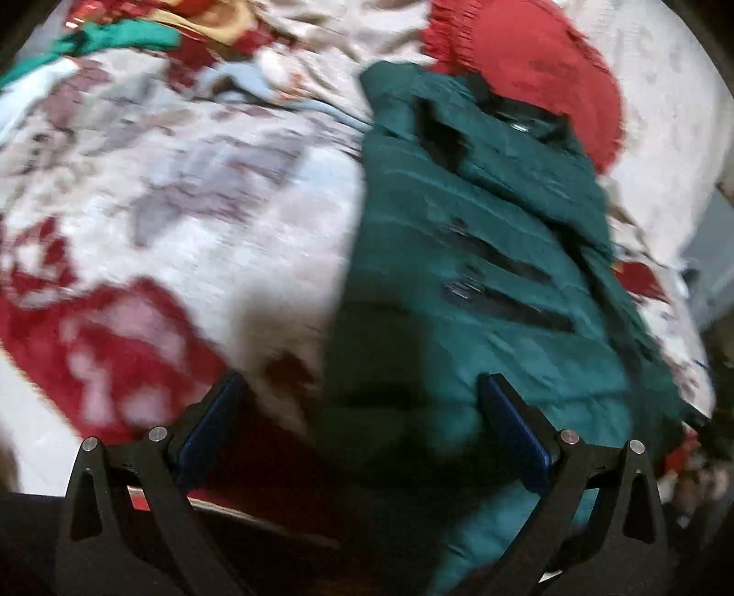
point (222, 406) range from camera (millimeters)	89
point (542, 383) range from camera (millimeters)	119
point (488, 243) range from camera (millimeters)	177
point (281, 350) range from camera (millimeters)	128
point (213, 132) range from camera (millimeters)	206
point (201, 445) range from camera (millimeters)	69
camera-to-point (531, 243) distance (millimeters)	204
